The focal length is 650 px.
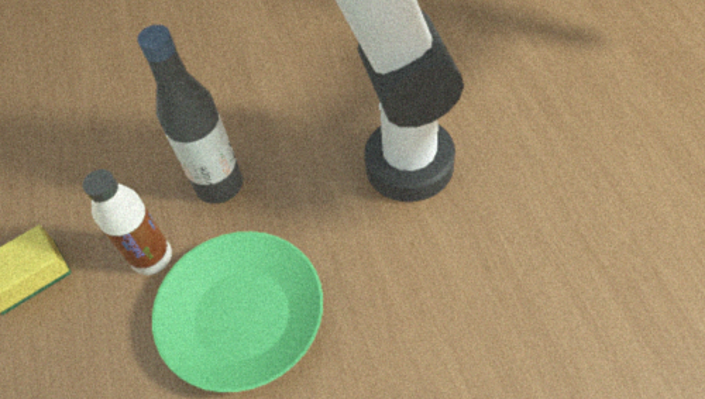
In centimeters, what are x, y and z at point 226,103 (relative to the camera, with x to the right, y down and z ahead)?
(-16.6, -12.5, 84.5)

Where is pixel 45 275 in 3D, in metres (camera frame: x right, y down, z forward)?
(-0.340, 0.084, 0.696)

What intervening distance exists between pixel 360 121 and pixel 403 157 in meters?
0.13

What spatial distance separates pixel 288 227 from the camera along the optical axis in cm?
73.2

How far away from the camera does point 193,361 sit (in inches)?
25.10

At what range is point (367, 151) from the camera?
73.9 cm

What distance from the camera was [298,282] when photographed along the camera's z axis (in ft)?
2.23

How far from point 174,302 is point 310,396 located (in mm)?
178

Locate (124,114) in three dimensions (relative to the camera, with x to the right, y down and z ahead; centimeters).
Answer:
(-30.2, -11.2, 85.0)

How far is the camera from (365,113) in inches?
32.14

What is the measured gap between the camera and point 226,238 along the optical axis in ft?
2.31

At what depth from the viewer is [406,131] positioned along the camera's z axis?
665 millimetres

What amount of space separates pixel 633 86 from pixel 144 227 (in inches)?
23.37

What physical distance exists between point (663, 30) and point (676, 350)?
16.97 inches

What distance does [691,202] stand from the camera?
27.97 inches

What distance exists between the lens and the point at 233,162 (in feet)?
2.40
